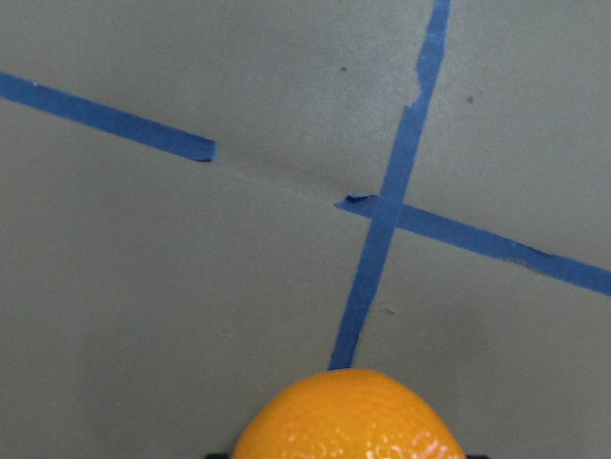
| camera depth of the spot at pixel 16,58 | 17.3 centimeters |
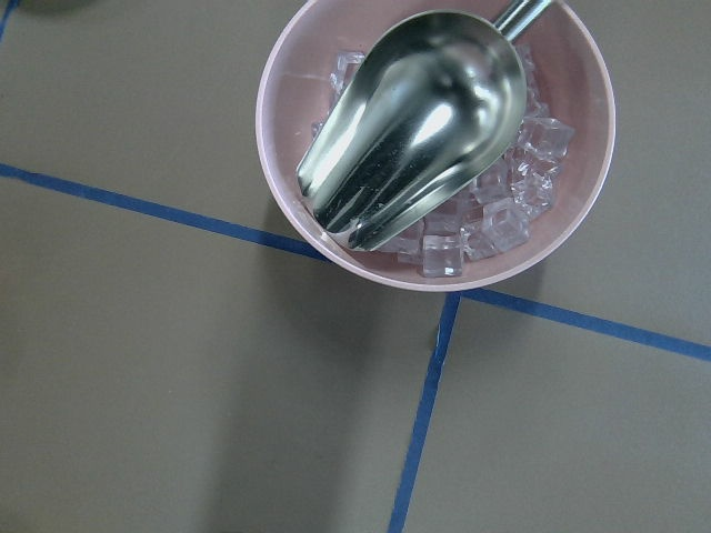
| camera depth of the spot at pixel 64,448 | 36.7 centimeters |
